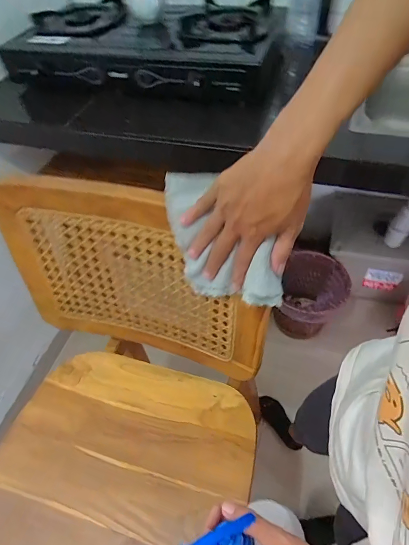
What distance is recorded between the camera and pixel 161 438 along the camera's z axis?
56.3cm

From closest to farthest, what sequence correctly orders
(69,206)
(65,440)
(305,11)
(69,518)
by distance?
(69,206), (69,518), (65,440), (305,11)

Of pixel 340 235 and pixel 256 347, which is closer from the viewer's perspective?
pixel 256 347

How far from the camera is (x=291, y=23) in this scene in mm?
958

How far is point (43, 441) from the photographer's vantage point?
0.56 metres

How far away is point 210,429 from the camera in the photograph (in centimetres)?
56.4

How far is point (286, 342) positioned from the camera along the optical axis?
1.30 meters

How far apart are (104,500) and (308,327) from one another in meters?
0.92

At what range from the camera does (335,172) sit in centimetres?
63.8

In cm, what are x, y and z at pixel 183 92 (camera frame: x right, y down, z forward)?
(-4.6, -41.5, 79.2)

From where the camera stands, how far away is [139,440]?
0.56m

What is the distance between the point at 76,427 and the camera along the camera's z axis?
58.3 cm

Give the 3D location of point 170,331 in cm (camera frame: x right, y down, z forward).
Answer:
(-5.1, 9.0, 49.4)

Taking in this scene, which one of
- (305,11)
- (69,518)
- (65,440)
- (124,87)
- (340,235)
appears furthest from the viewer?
(340,235)

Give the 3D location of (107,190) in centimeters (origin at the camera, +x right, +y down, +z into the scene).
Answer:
(-11.3, -9.5, 39.4)

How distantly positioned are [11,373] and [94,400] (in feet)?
1.67

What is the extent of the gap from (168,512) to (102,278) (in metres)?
0.37

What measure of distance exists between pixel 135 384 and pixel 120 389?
30mm

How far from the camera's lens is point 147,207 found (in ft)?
1.24

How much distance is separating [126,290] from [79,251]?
8.1cm

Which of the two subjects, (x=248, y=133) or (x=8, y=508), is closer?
(x=8, y=508)

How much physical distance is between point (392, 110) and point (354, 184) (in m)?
0.40

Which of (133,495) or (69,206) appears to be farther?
(133,495)
